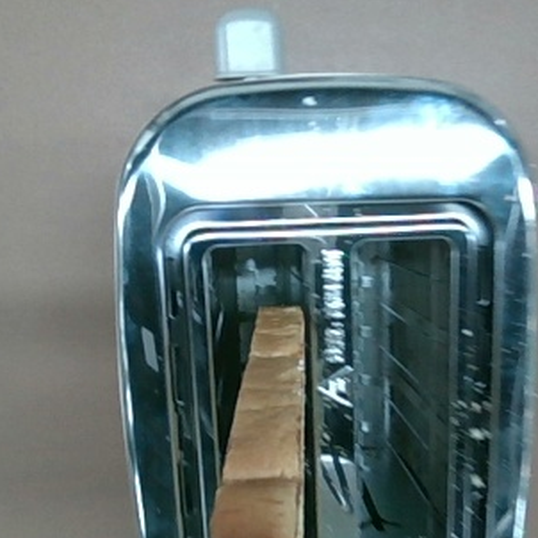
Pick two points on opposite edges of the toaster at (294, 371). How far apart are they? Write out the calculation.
Real span ≈ 15.2 cm
Edge pixels: (122, 371), (533, 371)
Apparent span = 533 − 122 = 411 px
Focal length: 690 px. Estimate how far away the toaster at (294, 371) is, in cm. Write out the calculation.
Depth = focal length × real span ÷ apparent span = 690 × 15.2 ÷ 411 = 25.5 cm
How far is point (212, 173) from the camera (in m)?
0.23
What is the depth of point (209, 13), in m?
0.39
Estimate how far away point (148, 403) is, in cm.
24.6
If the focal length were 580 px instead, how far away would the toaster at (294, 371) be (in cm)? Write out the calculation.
Depth = focal length × real span ÷ apparent span = 580 × 15.2 ÷ 411 = 21.5 cm
